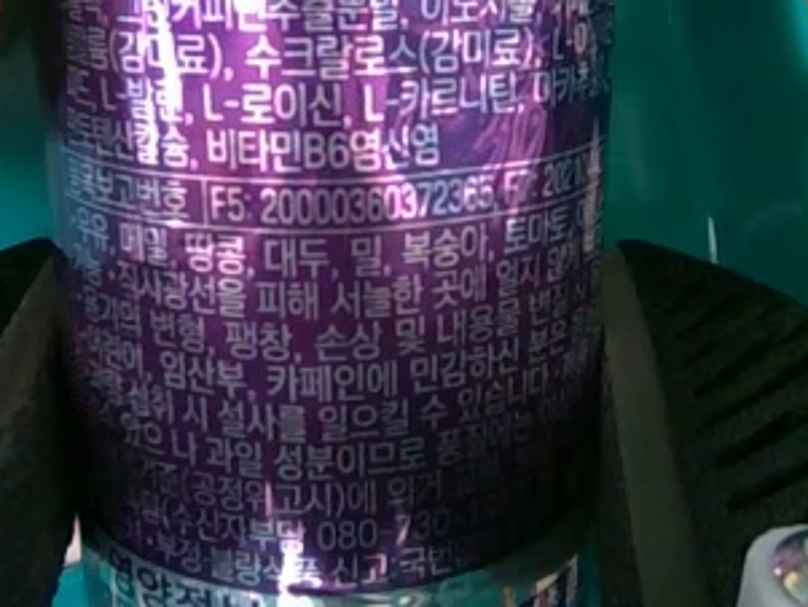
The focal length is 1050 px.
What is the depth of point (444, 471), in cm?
9.5
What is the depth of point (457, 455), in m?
0.096
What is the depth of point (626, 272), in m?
0.118
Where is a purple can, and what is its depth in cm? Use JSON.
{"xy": [328, 33], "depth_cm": 8.5}
